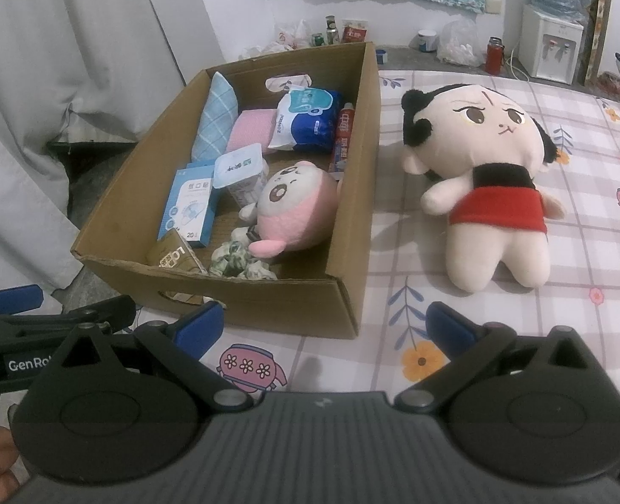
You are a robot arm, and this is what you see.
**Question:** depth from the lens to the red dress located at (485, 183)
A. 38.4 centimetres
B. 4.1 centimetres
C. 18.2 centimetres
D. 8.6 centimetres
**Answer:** C.

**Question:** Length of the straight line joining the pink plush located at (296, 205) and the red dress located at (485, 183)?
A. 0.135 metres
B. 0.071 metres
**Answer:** A.

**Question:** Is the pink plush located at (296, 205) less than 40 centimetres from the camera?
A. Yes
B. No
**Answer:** A.

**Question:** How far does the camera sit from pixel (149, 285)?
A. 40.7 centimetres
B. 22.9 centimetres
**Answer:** B.

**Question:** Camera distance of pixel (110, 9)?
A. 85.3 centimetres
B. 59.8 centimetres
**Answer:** A.

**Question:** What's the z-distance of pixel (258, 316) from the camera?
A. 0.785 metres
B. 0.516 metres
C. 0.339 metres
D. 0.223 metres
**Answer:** D.

